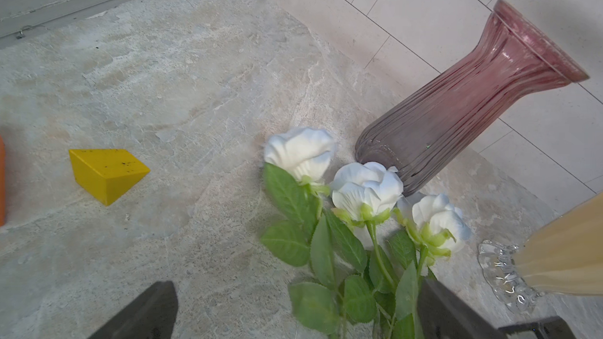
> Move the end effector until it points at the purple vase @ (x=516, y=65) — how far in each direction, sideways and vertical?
Adjust 0.192 m to the right and 0.038 m up.
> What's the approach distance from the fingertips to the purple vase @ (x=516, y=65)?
I'd say 0.172 m.
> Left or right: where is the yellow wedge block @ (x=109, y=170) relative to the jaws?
Confirmed: left.
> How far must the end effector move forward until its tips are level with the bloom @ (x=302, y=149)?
0.145 m or so.
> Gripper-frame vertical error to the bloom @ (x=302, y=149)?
In the tool frame, the vertical correction needed to align with the bloom @ (x=302, y=149) is 0.027 m down.
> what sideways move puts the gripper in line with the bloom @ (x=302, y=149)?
It comes to 0.003 m to the right.
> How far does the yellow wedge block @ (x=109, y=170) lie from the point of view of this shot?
That's 0.175 m.
